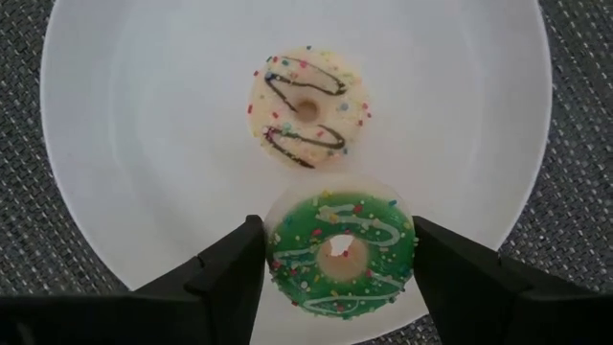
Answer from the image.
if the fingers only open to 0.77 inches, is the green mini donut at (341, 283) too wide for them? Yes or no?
Yes.
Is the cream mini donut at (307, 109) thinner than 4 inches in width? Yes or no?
Yes.
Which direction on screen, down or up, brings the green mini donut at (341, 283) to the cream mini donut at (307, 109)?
Up.
